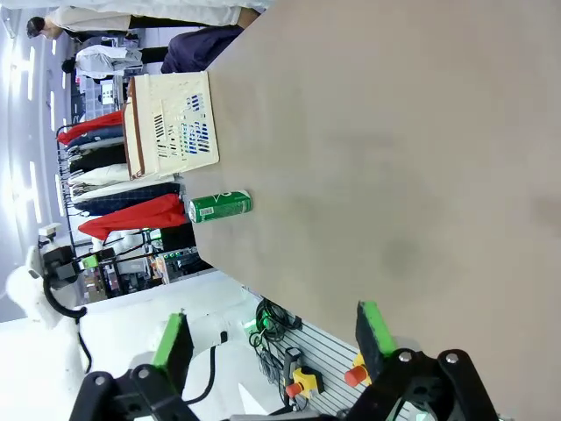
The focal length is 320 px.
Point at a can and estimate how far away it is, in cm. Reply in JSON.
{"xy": [220, 205], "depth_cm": 64.5}
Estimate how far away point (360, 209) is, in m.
0.41
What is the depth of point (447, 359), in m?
0.09
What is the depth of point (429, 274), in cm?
33.4
